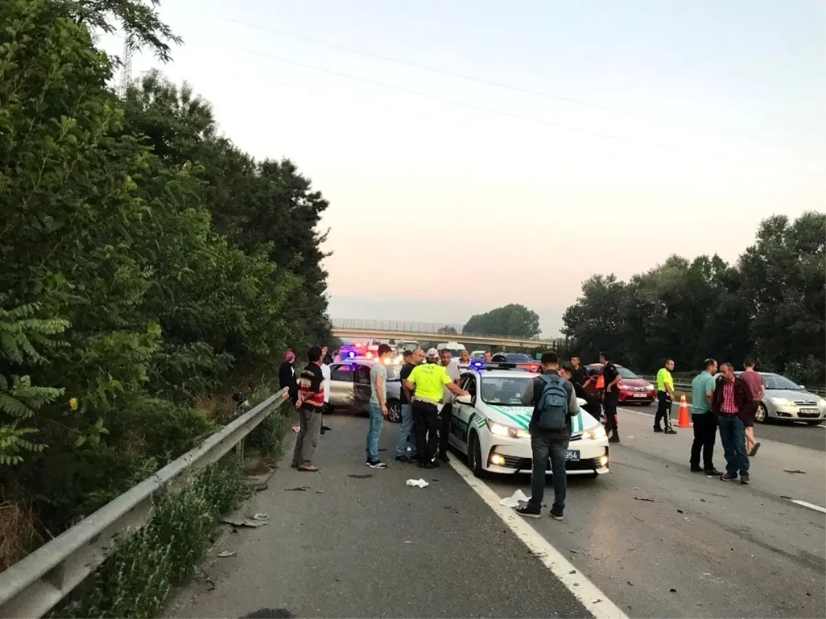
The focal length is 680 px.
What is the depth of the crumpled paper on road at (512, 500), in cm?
771.1
